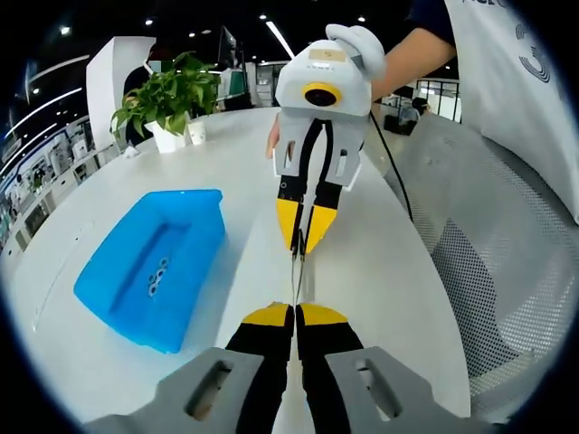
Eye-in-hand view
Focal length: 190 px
How far from the camera would you say point 192,343 is in cm? Digits only. 11.2
How far does point 156,322 lie from the point of view of this shot in cm? Digits only. 8.5
So how far away from us is point 240,95 in this picture in cm? Digits only. 145.4
Could you estimate how far point 211,186 is from the camera in cm? Digits only. 31.0
